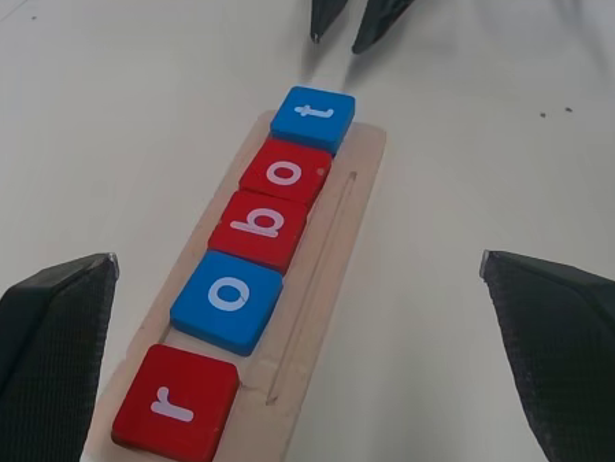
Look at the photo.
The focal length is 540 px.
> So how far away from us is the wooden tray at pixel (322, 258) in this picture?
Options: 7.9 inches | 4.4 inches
7.9 inches
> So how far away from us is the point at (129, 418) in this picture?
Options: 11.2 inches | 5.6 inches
5.6 inches
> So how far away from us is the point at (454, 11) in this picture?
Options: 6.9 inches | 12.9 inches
12.9 inches
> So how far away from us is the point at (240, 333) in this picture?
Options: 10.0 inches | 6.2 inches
6.2 inches
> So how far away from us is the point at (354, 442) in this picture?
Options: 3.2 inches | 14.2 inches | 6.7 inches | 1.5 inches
6.7 inches
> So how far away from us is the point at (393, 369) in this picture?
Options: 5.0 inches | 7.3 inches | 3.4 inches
7.3 inches
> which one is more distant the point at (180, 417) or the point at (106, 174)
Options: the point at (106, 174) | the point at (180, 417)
the point at (106, 174)
